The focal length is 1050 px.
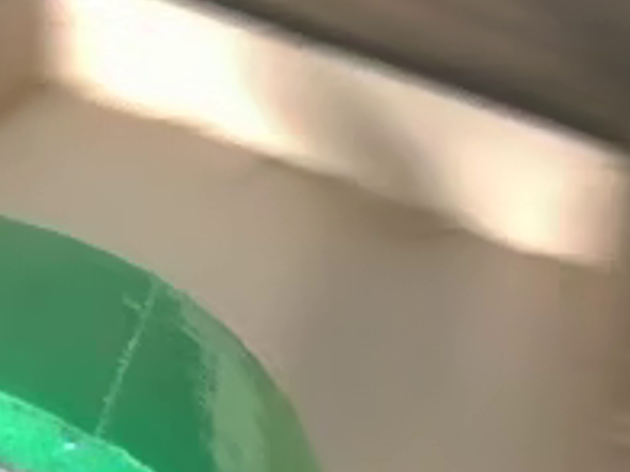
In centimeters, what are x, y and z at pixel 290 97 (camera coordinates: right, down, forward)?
(-0.8, -4.5, 34.2)

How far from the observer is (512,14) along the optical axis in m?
0.361

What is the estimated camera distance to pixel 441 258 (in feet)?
1.033

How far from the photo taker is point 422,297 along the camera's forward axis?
29.6 centimetres

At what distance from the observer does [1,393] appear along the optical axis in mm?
66

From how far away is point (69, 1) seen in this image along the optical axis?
1.131 feet

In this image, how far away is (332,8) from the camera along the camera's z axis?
36.7 centimetres

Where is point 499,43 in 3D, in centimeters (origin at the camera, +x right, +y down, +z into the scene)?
(6.4, -6.6, 35.9)

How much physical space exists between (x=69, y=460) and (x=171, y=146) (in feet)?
0.897

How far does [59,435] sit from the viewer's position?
2.60 inches

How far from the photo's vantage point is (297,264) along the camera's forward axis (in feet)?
0.971

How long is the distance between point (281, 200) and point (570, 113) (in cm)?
10.5

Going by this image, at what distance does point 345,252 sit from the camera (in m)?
0.307

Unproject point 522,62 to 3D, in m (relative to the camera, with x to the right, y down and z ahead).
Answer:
(0.071, -0.059, 0.356)
